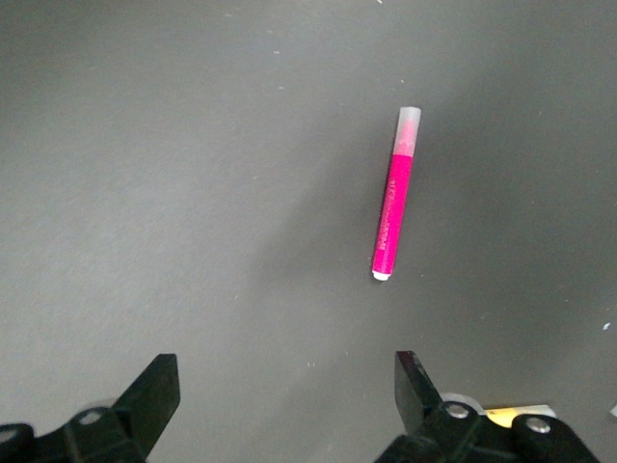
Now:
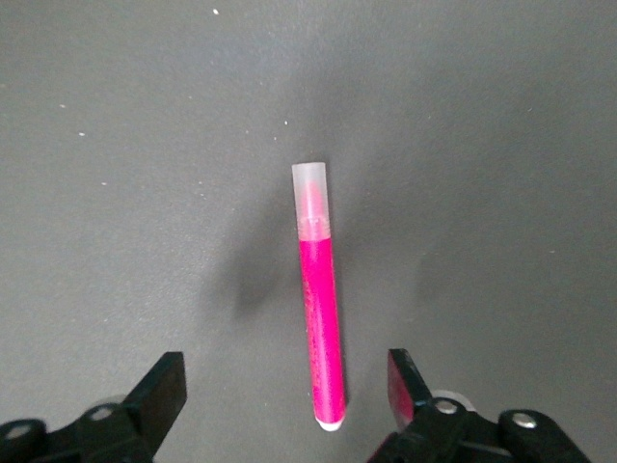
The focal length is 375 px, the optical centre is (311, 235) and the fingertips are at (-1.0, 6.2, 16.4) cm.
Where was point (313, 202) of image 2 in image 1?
[411, 132]
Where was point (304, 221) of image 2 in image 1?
[401, 142]
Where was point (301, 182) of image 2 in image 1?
[405, 118]
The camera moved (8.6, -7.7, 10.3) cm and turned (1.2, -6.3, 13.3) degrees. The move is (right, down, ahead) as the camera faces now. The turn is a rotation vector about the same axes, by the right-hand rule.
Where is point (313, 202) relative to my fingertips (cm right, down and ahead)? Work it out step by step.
Match in image 1: (411, 132)
Lens distortion: small
Corrected for the turn = (411, 132) rotated by (-1.2, 6.3, -13.3) degrees = (429, 112)
Disparity in x = 429 − 313 = 116 px
Pixels from centre = 429 − 311 = 118 px
Depth = (focal length × move right − pixels from centre × move ahead) ÷ disparity = (375 × 8.6 − 118 × 10.3) ÷ 116 = (3225 − 1215.4) ÷ 116 = 2009.6 ÷ 116 = 17.3 cm
Right of the camera = (x − centre x) × depth ÷ focal length = (313 − 311) × 17.3 ÷ 375 = 0.1 cm
Down from the camera = (y − centre y) × depth ÷ focal length = (202 − 235) × 17.3 ÷ 375 = -1.5 cm
Offset = (right, down, depth) − fingertips = (0.1, -1.5, 17.3) − (-1.0, 6.2, 16.4) = (1.1, -7.7, 0.9) cm
If I closed now, would that point be between the fingertips? no
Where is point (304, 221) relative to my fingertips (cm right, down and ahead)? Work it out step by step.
Match in image 1: (401, 142)
Lens distortion: small
Corrected for the turn = (401, 142) rotated by (-1.2, 6.3, -13.3) degrees = (421, 124)
Disparity in x = 421 − 304 = 117 px
Pixels from centre = 421 − 311 = 110 px
Depth = (focal length × move right − pixels from centre × move ahead) ÷ disparity = (375 × 8.6 − 110 × 10.3) ÷ 117 = (3225 − 1133) ÷ 117 = 2092 ÷ 117 = 17.9 cm
Right of the camera = (x − centre x) × depth ÷ focal length = (304 − 311) × 17.9 ÷ 375 = -0.3 cm
Down from the camera = (y − centre y) × depth ÷ focal length = (221 − 235) × 17.9 ÷ 375 = -0.7 cm
Offset = (right, down, depth) − fingertips = (-0.3, -0.7, 17.9) − (-1.0, 6.2, 16.4) = (0.7, -6.9, 1.5) cm
If I closed now, would that point be between the fingertips? no
